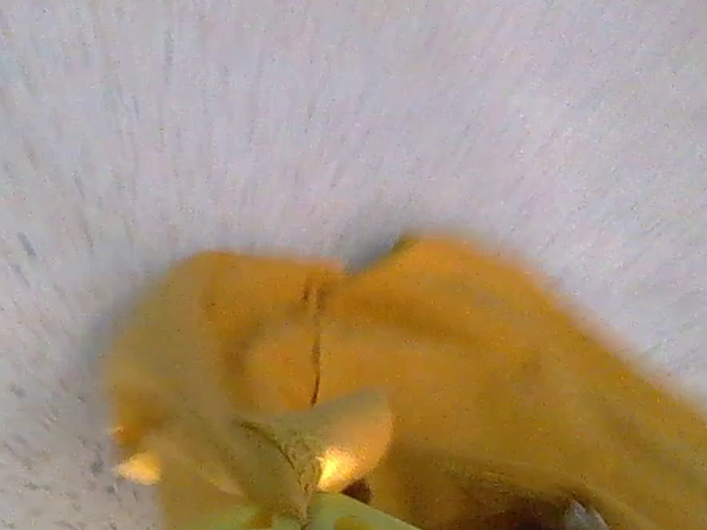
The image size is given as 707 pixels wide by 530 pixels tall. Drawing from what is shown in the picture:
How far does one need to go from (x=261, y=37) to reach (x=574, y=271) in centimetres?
21.1

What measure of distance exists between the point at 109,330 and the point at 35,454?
5.1cm

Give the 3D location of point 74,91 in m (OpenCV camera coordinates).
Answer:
(-0.110, -0.069, 0.238)

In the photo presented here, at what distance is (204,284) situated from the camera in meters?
0.23

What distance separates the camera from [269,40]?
0.29m

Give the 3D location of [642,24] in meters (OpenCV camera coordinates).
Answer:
(0.193, -0.161, 0.444)

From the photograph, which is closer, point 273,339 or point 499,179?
point 273,339

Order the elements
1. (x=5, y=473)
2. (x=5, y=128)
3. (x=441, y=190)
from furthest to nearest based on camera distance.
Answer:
(x=441, y=190), (x=5, y=128), (x=5, y=473)

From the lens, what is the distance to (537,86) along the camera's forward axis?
37.7 cm

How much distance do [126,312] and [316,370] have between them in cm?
7.7

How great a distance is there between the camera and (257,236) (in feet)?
0.87

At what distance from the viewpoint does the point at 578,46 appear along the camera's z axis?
404 mm

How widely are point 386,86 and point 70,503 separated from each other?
237 mm

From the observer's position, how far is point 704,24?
1.584 ft

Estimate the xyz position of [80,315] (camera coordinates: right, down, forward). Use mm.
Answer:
(-102, 19, 222)

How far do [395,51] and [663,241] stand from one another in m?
0.21

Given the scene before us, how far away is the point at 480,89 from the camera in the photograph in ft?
1.16

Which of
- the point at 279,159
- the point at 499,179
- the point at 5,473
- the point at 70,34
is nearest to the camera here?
the point at 5,473

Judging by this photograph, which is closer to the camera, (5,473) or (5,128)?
(5,473)

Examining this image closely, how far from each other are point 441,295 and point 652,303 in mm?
186

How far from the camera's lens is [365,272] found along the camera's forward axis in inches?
10.64

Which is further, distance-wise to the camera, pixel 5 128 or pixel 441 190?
pixel 441 190

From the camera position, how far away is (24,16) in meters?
0.23
